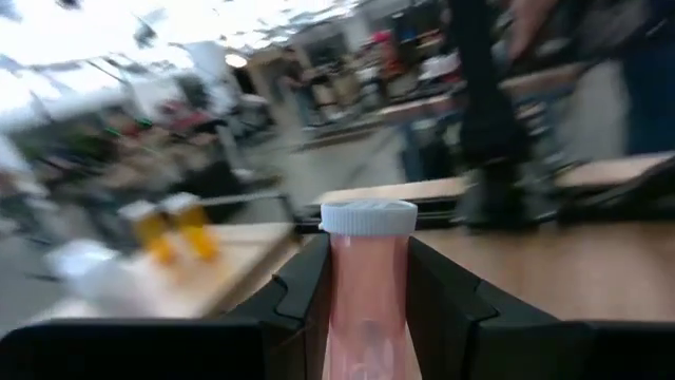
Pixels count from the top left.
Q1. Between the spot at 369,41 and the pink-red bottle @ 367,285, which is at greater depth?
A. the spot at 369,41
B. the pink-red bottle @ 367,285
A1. A.

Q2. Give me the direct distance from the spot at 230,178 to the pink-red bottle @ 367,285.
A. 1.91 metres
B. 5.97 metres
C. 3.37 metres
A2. C.

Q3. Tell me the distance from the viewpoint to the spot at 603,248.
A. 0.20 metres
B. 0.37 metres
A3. B.

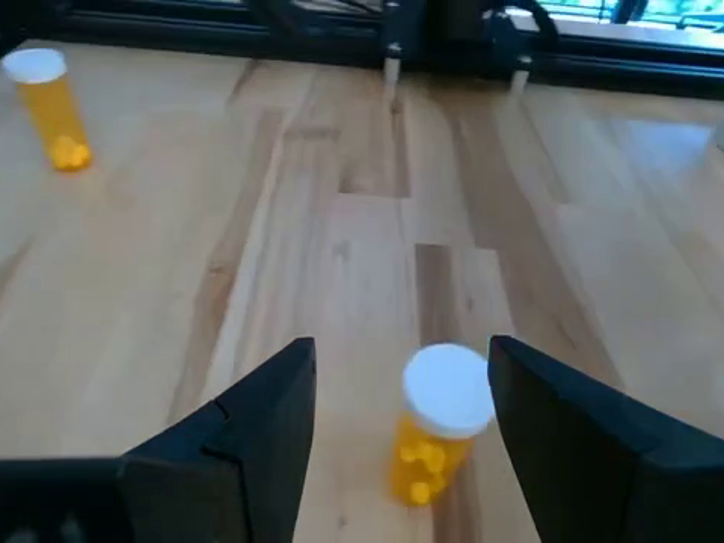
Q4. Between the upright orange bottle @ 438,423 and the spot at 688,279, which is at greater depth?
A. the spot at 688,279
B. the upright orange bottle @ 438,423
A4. A.

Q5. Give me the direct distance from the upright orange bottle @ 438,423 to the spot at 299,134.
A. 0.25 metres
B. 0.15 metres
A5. A.

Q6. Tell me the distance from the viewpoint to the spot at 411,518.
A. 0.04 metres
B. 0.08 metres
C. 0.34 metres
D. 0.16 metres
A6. D.

